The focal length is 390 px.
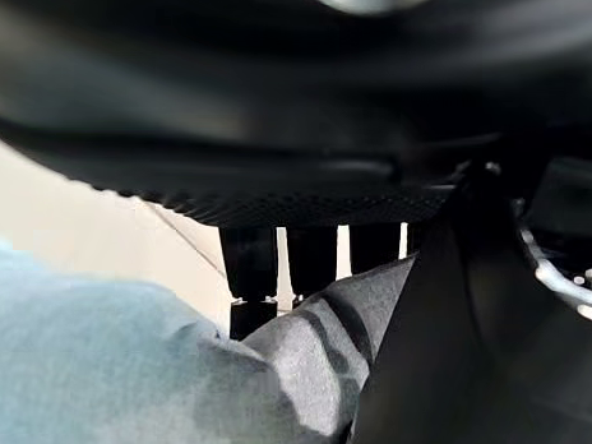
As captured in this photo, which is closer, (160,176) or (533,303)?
(533,303)

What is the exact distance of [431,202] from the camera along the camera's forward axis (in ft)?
0.280

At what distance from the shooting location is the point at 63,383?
0.117m

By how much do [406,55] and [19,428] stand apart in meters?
0.136

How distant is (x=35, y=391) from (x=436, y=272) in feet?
0.392

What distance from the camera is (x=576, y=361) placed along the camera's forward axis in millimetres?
59

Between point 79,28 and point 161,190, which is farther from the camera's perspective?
point 161,190

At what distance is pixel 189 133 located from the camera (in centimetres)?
7.3

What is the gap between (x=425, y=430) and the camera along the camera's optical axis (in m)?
0.080

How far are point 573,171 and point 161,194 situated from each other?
0.077 metres

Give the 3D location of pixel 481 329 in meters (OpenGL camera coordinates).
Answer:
(0.034, -0.020, -0.067)

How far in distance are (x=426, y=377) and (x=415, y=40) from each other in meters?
0.064

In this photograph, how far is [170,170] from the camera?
0.079 m

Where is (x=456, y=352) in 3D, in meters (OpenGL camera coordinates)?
(0.032, -0.026, -0.071)

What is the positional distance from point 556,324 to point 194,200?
7.6 cm

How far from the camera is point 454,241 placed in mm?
71

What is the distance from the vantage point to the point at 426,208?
0.089 m

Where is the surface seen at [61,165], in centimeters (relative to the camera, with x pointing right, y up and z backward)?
(-4.3, 1.0, -7.8)

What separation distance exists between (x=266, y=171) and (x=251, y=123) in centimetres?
1.2

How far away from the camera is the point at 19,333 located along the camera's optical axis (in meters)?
0.127
